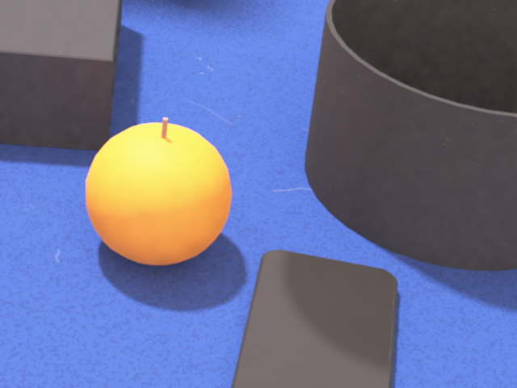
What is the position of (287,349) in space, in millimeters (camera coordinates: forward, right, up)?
(492, 13, -70)

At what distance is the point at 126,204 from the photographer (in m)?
0.50

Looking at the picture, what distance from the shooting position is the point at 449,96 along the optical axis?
69.6 cm

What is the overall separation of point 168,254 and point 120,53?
0.24 meters

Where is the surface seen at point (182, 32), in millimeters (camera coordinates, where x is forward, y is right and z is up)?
(752, -52, 111)

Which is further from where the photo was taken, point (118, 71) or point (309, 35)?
point (309, 35)

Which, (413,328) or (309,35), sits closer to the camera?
(413,328)

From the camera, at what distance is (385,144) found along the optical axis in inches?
21.52

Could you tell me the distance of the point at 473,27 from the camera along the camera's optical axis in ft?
2.19

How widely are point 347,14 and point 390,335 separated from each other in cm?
20.6

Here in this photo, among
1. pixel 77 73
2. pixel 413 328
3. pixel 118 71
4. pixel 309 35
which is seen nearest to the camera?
pixel 413 328

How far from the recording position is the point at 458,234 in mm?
558

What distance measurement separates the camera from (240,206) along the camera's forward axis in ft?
1.94

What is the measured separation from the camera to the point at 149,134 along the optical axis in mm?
519

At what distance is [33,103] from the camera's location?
59.8 cm

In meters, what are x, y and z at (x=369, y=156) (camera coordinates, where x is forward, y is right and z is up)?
(0.557, 0.056, 0.019)

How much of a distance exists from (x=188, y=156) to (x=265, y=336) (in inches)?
3.57

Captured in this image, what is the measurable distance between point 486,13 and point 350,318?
0.24m

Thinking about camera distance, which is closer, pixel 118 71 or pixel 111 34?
pixel 111 34

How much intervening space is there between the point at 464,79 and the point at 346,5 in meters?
0.11

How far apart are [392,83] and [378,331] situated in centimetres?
11.9

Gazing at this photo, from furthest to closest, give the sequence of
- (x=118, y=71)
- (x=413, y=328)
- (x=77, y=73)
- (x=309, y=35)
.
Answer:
(x=309, y=35) → (x=118, y=71) → (x=77, y=73) → (x=413, y=328)

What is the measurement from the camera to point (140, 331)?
502 mm
